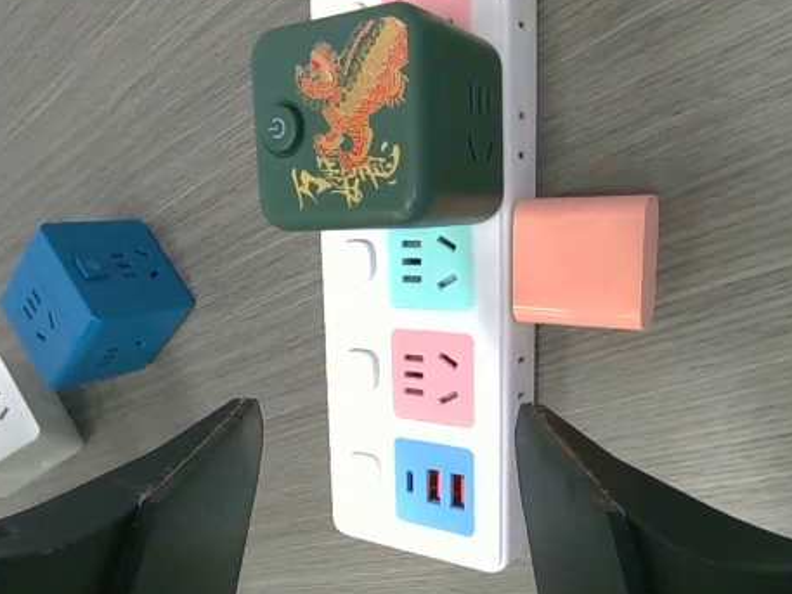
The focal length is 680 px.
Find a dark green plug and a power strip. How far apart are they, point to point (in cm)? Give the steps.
Dark green plug: at (378, 101), depth: about 17.2 cm
Power strip: at (423, 487), depth: about 25.5 cm
Gap in the image plane: about 11.7 cm
Depth gap = 25.5 - 17.2 = 8.3 cm
Distance = sqrt(gap in the image plane^2 + depth gap^2) = sqrt(11.7^2 + 8.3^2) = 14.3 cm
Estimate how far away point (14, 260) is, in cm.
43.0
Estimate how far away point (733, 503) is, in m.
0.227
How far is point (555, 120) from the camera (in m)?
0.237
